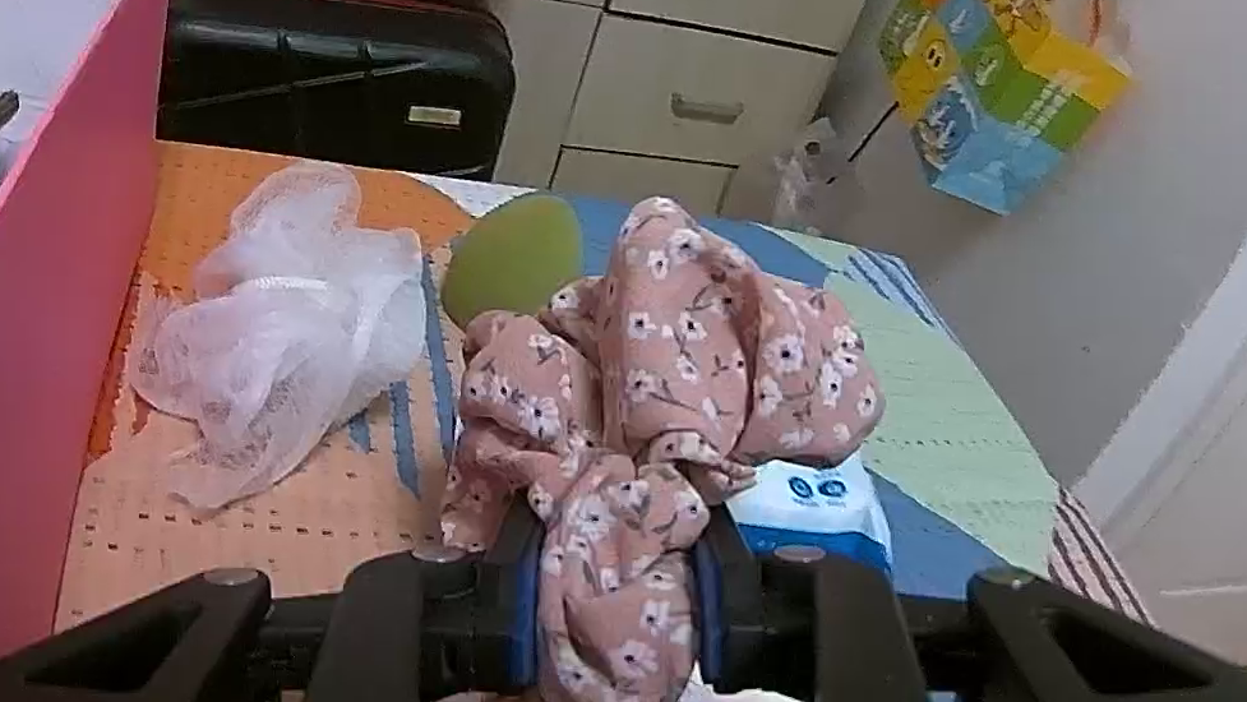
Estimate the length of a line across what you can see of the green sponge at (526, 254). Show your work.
Real span ≈ 4.3 cm
Edge pixels: (447, 269), (581, 244)
Span in pixels = √((581 - 447)² + (269 - 244)²) = 136 px
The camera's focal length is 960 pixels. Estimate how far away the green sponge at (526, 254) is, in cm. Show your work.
Distance = focal length · real span / span in pixels = 960 · 4.3 / 136 = 30.4 cm
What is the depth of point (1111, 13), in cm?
77.4
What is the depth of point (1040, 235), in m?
0.861
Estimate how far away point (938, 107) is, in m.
0.865
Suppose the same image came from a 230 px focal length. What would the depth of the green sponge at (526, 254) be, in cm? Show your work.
Distance = focal length · real span / span in pixels = 230 · 4.3 / 136 = 7.3 cm
